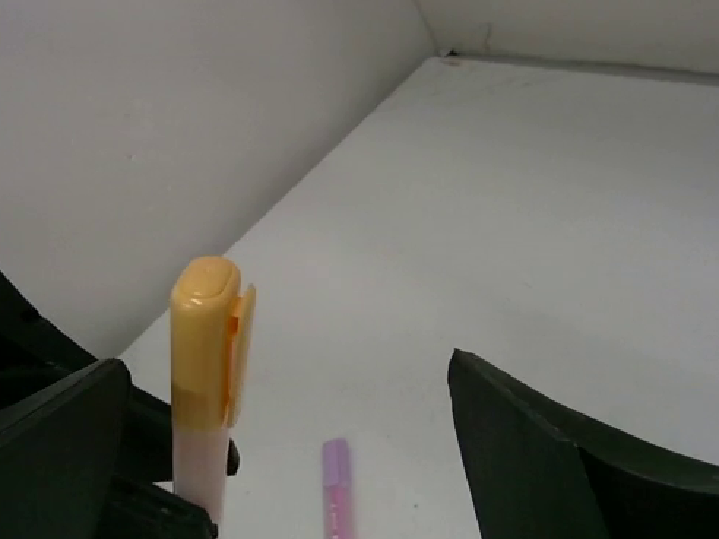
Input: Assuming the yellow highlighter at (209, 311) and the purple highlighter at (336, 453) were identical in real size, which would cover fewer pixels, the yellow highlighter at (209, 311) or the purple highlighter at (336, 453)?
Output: the purple highlighter
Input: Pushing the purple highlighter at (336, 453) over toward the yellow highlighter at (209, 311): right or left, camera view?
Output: left
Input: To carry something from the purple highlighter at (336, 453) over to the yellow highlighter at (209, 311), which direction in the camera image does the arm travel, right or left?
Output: left
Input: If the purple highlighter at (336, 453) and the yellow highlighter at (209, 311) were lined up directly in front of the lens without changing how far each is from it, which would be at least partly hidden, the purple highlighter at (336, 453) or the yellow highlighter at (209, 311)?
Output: the purple highlighter
